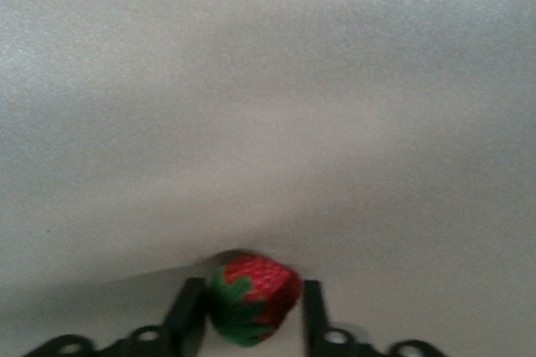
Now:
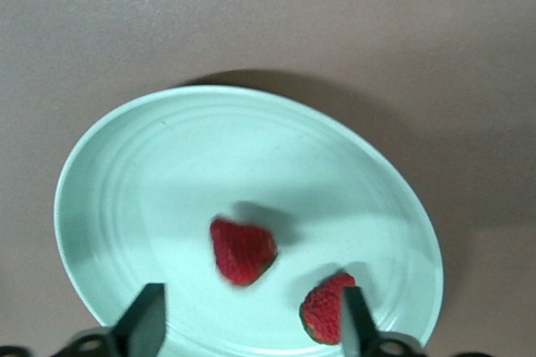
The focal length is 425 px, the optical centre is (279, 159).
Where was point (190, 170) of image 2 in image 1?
out of view
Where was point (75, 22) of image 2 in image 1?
out of view
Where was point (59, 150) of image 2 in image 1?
out of view
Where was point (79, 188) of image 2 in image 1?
out of view
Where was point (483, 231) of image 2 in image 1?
out of view
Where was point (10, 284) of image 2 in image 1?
out of view
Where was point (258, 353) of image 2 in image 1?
out of view
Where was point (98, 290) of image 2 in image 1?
out of view
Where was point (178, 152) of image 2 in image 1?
out of view
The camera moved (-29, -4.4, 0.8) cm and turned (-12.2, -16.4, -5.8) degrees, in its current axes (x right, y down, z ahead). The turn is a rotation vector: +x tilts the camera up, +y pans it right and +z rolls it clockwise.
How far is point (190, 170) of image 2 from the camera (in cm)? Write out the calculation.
In image 1: out of view, so can't triangulate
Depth ≈ 21.8 cm
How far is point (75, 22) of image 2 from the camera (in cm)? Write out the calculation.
In image 1: out of view, so can't triangulate
Depth ≈ 20.0 cm
